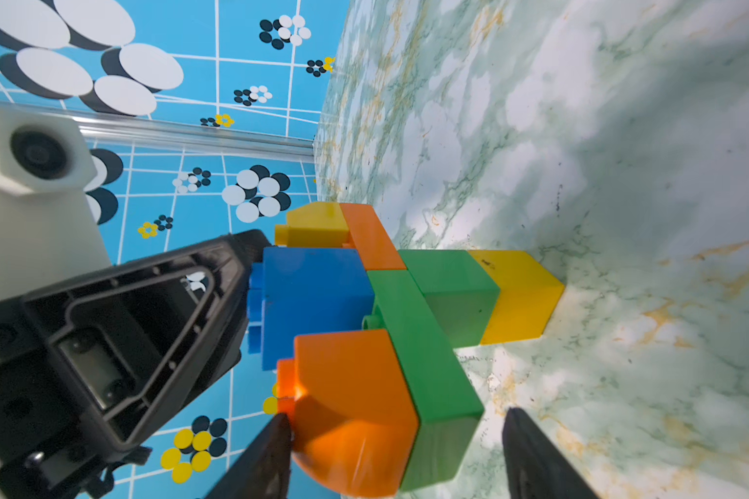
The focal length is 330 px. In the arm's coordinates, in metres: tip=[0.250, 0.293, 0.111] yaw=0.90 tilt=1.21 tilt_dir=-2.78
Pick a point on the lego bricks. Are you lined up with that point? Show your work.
Lego bricks: at (347, 414)
Going straight down, the gripper lands at: (390, 430)
Offset right in the picture ≈ 0.012 m, ignoring height (the point only appears left of the landing spot because of the viewpoint)
Offset up in the picture ≈ 0.012 m
Picture right, in the arm's axes = (cos(yaw), sin(yaw)) = (cos(0.90), sin(0.90)) = (0.622, 0.783)
Picture up, in the arm's axes = (-sin(yaw), cos(yaw)) = (-0.783, 0.622)
Move = offset right × picture right + offset up × picture up = 0.012 × (0.622, 0.783) + 0.012 × (-0.783, 0.622) = (-0.002, 0.017) m
Goal = tip + move = (0.250, 0.293) + (-0.002, 0.017) = (0.248, 0.310) m
Length of the move = √((-0.002)² + 0.017²) = 0.017 m
Lined up (within 0.02 m)? 0.017 < 0.02, so yes
